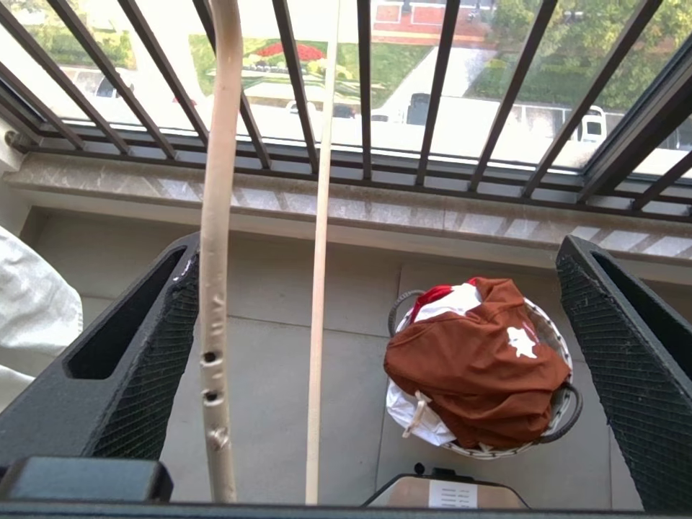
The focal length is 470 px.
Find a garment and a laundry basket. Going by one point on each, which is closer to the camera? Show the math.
Garment: pixel (473, 359), depth ≈ 87.5 cm
Laundry basket: pixel (547, 330), depth ≈ 100.6 cm
Compare the depths: 87.5 < 100.6
Closer: garment
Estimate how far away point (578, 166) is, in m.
1.081
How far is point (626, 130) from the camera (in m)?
0.910
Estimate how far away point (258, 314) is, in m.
1.388
